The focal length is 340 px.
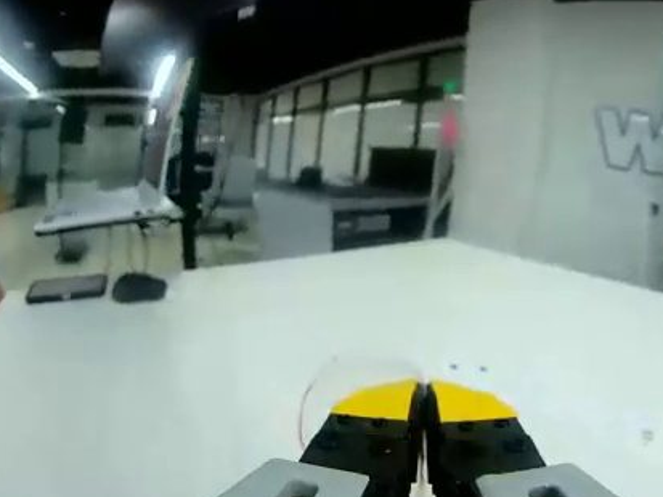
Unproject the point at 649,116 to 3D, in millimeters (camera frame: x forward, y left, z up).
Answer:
(1552, -2304, 990)

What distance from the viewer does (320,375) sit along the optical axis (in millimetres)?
342

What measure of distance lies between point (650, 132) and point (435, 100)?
2.40 meters

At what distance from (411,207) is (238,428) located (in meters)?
2.46

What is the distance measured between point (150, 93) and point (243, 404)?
17.644 ft

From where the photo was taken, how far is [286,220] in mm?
2536

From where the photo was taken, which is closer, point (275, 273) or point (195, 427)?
point (195, 427)

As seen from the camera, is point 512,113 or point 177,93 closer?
point 177,93

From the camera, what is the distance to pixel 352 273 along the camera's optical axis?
67.8 centimetres

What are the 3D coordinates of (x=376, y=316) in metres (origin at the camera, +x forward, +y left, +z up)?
(0.488, -0.063, -0.100)

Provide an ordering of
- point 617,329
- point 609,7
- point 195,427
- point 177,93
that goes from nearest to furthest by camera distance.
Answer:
point 195,427, point 617,329, point 177,93, point 609,7

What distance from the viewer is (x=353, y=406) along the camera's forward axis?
0.09 meters

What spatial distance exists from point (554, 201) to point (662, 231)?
3.003 feet

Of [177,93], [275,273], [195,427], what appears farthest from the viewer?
[275,273]

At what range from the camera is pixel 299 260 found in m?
0.75

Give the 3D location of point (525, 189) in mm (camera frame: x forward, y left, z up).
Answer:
(2311, -1497, 453)

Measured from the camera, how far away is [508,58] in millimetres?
2219

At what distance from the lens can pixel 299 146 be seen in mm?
5116

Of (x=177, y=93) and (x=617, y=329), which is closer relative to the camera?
(x=617, y=329)

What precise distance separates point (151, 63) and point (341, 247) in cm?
419.1

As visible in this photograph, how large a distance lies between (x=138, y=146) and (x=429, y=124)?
4.08 m

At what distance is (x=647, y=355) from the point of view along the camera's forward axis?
0.993 feet

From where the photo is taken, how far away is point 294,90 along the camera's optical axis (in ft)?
17.06
